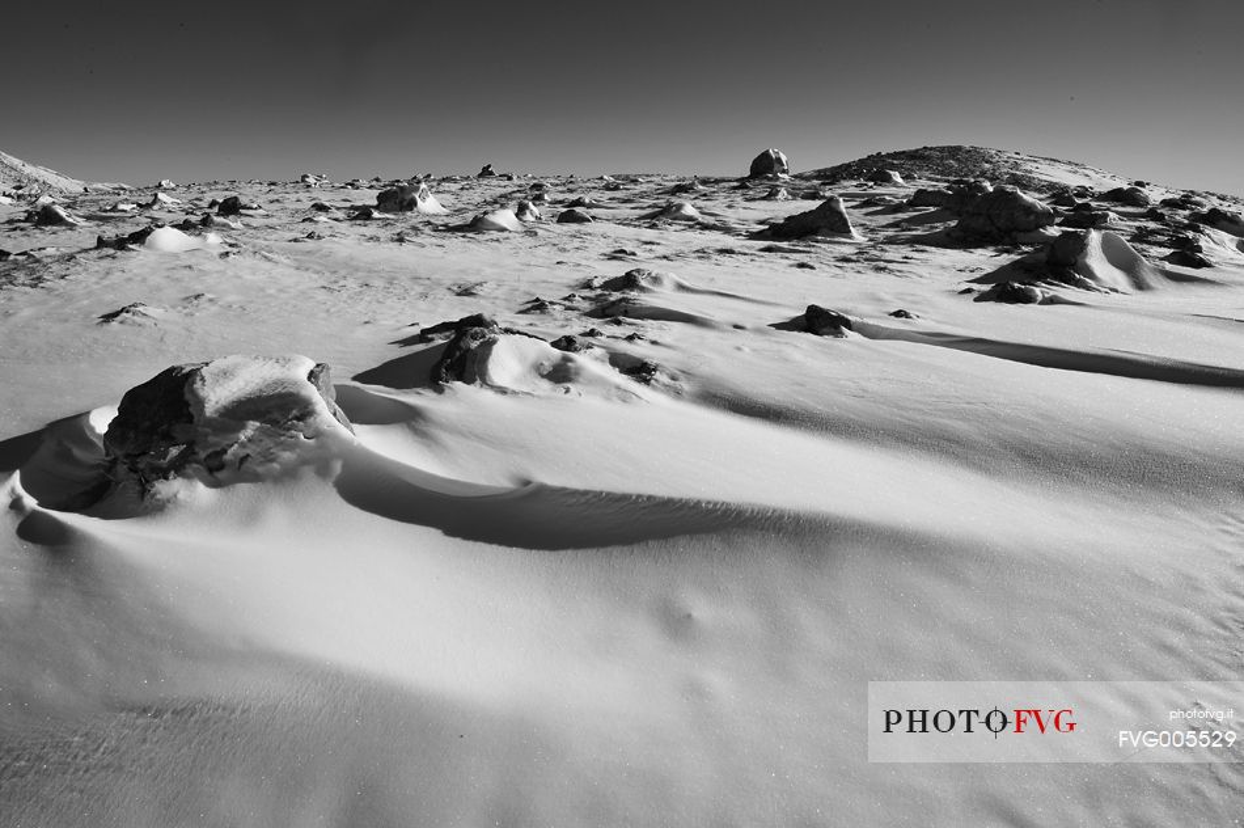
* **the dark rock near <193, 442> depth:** 3.3 m
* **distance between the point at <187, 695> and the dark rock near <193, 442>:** 1.2 m
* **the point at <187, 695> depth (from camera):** 2.5 m
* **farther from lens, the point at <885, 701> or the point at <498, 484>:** the point at <498, 484>
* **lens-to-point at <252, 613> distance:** 2.7 m
